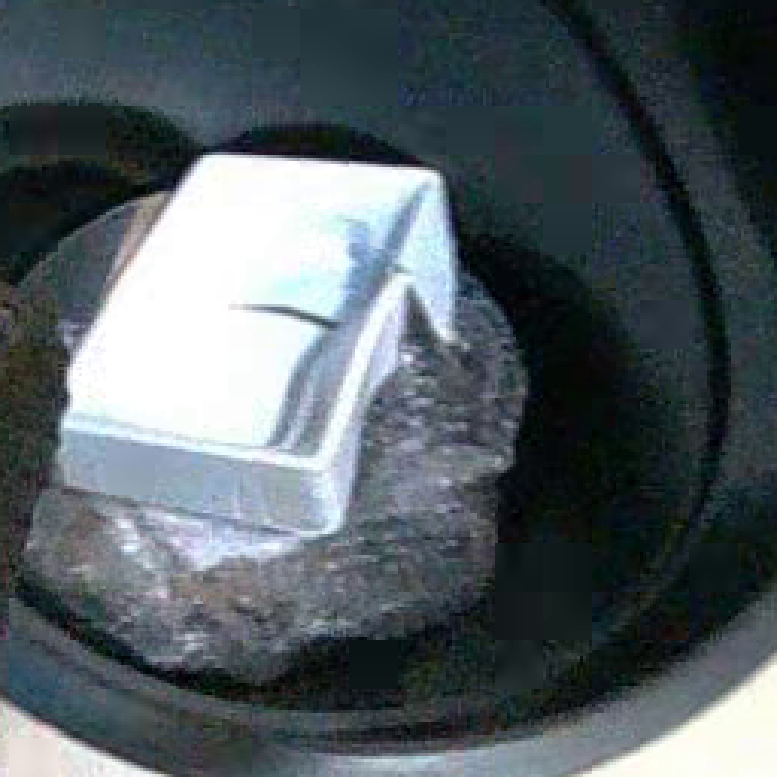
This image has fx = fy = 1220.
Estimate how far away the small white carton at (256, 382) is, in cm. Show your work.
Physical size ≈ 12.0 cm
Edge pixels: (236, 525), (289, 158)
Apparent size = √((289 − 236)² + (525 − 158)²) = 371 px
Distance = focal length × physical size / apparent size = 1220 × 12.0 / 371 = 39.5 cm
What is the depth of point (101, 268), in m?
0.431
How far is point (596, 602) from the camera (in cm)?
28.7
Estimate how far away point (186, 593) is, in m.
0.360
